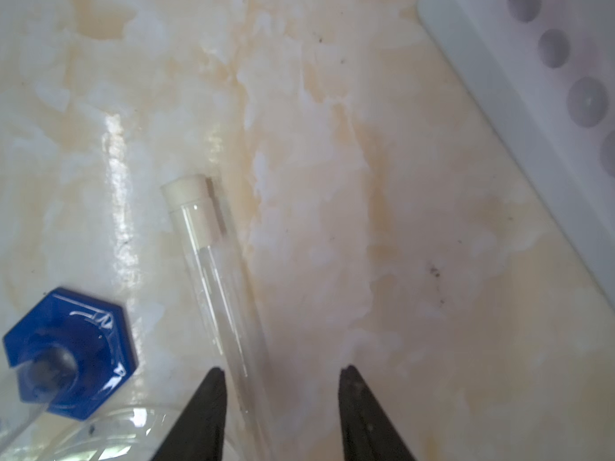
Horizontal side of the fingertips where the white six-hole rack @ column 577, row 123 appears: right
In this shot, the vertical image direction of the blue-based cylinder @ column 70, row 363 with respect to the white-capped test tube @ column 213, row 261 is down.
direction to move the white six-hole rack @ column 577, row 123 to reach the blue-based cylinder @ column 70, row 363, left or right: left
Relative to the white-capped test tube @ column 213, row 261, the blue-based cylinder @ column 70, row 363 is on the left in the image.
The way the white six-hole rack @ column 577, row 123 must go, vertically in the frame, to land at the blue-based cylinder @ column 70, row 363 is down.
